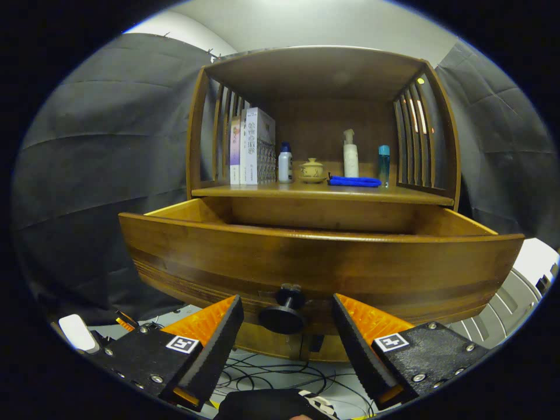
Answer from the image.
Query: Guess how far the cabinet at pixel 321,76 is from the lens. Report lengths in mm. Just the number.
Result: 402
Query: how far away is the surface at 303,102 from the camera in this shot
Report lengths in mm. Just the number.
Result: 594
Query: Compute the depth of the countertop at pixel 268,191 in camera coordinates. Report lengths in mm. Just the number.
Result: 341
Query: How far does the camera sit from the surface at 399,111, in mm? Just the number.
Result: 452
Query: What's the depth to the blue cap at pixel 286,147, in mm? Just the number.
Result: 532
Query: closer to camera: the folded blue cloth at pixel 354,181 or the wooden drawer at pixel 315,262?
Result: wooden drawer
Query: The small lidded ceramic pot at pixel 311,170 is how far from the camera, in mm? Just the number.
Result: 524
